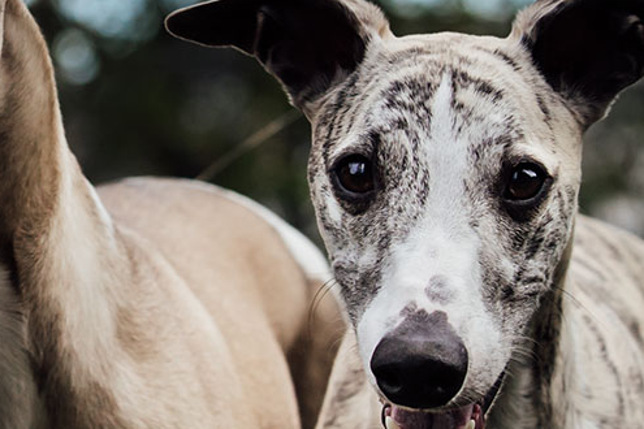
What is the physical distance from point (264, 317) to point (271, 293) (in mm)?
145

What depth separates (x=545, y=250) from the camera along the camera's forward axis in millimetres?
2532

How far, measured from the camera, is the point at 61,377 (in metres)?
2.66

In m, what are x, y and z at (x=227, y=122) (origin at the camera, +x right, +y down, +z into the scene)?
(-0.62, -0.59, 9.96)

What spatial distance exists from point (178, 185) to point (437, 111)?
1618 millimetres

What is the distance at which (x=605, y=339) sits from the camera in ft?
10.3

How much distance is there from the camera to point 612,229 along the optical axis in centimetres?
404

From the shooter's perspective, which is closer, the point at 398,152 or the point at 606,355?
the point at 398,152

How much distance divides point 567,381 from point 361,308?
534mm

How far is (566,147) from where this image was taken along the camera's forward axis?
8.75 ft

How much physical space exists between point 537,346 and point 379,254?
1.38 feet

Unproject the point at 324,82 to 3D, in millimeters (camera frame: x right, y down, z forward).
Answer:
(4, -255, 2993)

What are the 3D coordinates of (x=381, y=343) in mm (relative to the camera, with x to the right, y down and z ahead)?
(86, 187, 2228)

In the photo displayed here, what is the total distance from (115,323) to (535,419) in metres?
0.78

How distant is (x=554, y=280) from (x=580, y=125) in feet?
1.04

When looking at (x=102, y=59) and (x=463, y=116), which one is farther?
(x=102, y=59)

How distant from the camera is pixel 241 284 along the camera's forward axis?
3670 mm

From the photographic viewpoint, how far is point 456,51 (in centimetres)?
269

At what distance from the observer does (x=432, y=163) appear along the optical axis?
2466 millimetres

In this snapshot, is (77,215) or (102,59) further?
(102,59)

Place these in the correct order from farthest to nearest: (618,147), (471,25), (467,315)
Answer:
(618,147)
(471,25)
(467,315)

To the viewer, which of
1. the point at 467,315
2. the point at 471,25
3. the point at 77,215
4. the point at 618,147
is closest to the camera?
the point at 467,315

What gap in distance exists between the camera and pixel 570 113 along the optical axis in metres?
2.79
